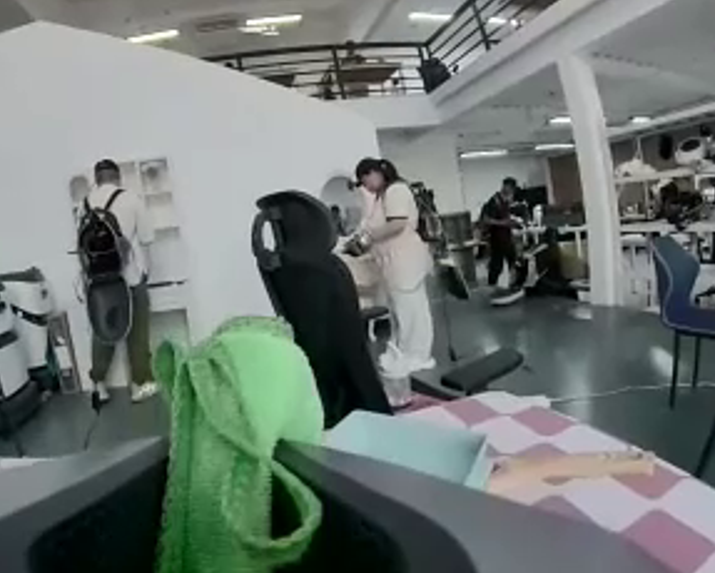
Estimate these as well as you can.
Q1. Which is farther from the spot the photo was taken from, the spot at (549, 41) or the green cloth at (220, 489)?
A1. The spot at (549, 41).

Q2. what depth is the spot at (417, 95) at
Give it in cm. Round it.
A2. 543 cm.

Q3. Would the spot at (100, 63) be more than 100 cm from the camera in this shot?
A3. Yes.

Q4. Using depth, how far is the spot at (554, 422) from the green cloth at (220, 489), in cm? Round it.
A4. 60 cm.

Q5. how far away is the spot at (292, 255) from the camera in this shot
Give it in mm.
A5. 840 mm.

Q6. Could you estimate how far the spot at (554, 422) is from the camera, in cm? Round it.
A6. 56 cm.

